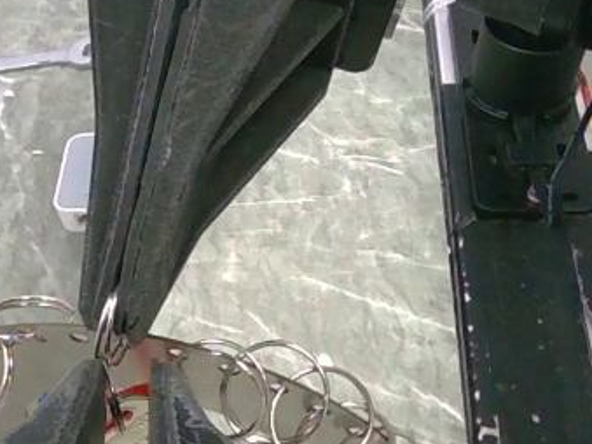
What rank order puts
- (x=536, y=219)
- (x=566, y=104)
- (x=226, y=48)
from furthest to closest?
(x=566, y=104) → (x=536, y=219) → (x=226, y=48)

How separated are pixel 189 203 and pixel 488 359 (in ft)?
1.05

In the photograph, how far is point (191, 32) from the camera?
0.414 ft

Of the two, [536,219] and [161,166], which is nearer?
[161,166]

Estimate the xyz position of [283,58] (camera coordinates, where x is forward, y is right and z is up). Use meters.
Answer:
(0.151, -0.003, 0.031)

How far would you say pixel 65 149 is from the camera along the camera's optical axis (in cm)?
53.5

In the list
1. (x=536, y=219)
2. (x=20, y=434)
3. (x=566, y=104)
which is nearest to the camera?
(x=20, y=434)

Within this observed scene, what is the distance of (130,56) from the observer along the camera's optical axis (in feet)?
0.42

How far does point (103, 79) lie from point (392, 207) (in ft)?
1.24

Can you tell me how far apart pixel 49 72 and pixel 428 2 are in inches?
11.74

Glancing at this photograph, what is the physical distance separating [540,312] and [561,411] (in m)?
0.06

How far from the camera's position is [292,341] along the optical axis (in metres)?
0.44

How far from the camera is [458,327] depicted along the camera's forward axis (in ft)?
1.46

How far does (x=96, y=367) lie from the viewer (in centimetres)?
13.1

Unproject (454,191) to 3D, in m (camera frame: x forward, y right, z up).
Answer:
(0.498, 0.095, 0.018)

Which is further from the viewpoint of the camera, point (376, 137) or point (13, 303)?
point (376, 137)

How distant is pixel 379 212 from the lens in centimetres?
49.3

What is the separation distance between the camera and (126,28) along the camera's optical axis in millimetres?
127

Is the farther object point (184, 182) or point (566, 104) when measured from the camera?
point (566, 104)

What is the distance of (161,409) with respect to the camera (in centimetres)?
11.0

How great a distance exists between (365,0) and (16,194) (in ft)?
1.33

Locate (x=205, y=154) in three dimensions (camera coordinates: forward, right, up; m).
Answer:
(0.133, -0.016, 0.012)

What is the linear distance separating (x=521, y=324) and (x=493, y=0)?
0.18 meters
